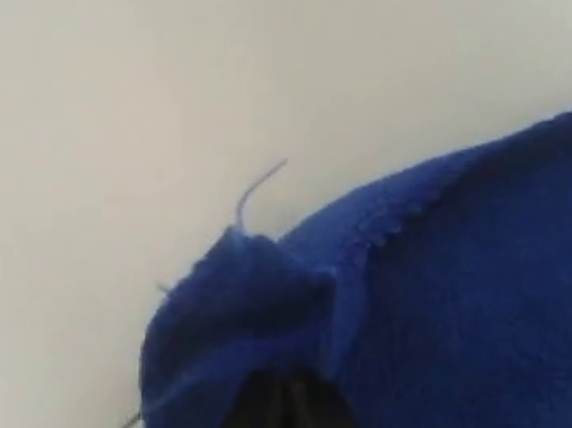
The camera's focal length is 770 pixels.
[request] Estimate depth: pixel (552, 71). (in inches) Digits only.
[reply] 6.8
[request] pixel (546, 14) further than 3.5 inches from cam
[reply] yep
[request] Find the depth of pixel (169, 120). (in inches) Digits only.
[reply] 6.4
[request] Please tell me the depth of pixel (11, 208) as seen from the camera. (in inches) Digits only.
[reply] 6.2
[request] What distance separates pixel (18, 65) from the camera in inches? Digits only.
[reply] 6.6
